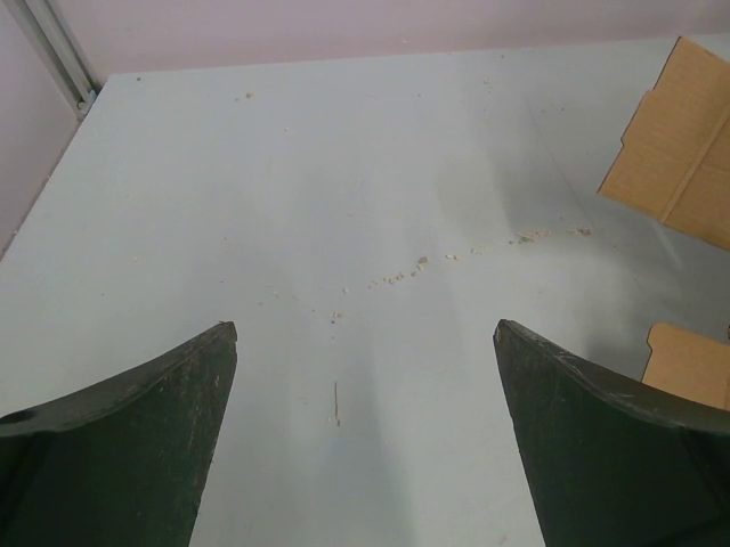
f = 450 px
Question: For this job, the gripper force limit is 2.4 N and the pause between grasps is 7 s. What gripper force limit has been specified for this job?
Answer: The specified gripper force limit is 2.4 N.

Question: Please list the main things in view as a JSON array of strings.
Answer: ["pale flat surface", "brown cardboard pieces", "small scattered crumbs", "thin dark stick", "two dark gripper fingers", "pale pinkish walls"]

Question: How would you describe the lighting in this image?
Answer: Soft and fairly even

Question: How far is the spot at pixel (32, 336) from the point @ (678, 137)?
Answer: 15.6 in

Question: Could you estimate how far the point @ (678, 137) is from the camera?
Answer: It's roughly 9.3 in from the lens.

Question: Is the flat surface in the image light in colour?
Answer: Yes, it is pale grey.

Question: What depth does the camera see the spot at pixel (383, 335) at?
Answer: 10.5 in.

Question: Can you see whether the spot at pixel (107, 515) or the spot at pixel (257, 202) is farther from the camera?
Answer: That would be the spot at pixel (257, 202).

